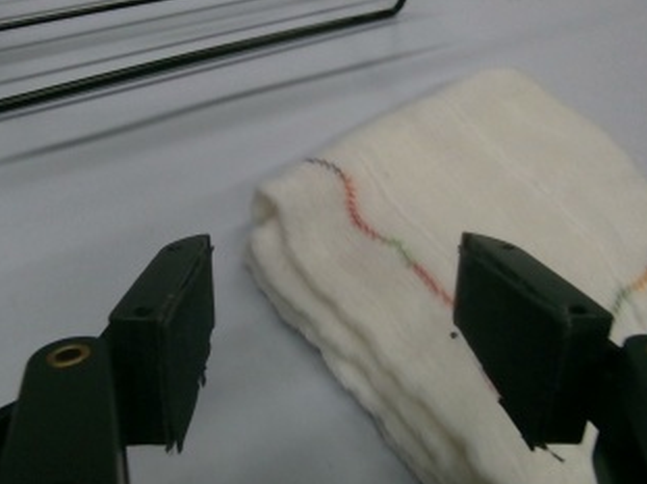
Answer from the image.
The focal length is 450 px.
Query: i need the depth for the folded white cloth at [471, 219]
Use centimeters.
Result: I'd say 16.2 centimeters.
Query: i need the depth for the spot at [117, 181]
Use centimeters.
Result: I'd say 15.7 centimeters.
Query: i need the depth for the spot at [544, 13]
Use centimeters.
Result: I'd say 26.0 centimeters.
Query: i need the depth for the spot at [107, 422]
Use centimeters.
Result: I'd say 5.1 centimeters.
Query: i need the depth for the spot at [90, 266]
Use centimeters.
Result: I'd say 14.1 centimeters.
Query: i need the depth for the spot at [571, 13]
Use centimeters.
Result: I'd say 26.5 centimeters.
